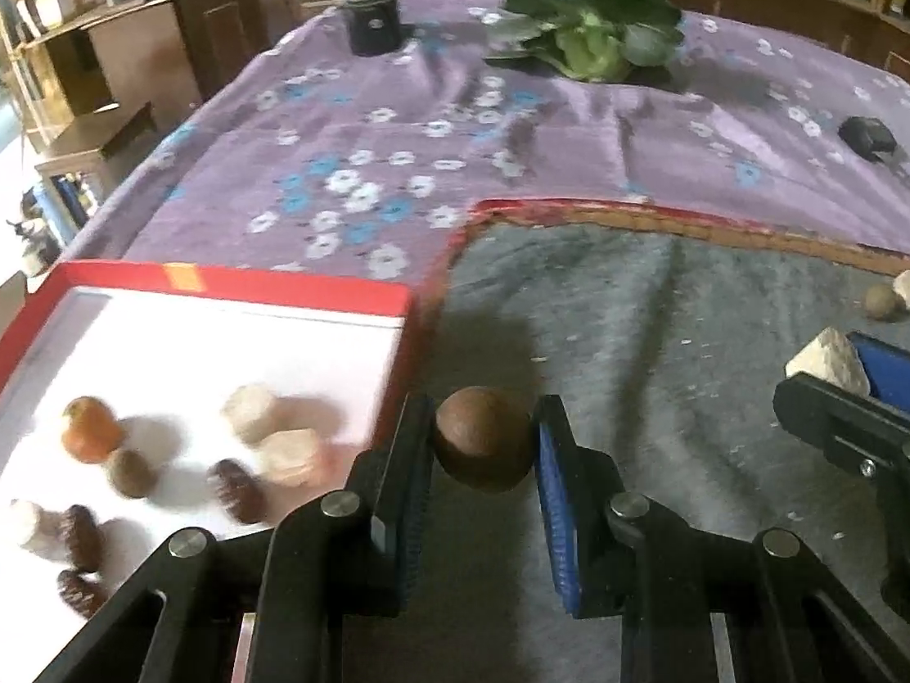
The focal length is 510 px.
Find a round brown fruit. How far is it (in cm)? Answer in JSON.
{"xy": [485, 439], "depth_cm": 10.2}
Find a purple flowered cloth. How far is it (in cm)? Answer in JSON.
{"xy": [406, 142], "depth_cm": 35.8}
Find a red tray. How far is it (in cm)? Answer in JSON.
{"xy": [242, 282], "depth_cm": 23.7}
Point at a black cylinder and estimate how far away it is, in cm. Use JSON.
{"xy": [373, 24], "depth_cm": 45.5}
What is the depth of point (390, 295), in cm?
22.2
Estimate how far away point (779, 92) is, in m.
0.429
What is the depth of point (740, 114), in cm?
38.8
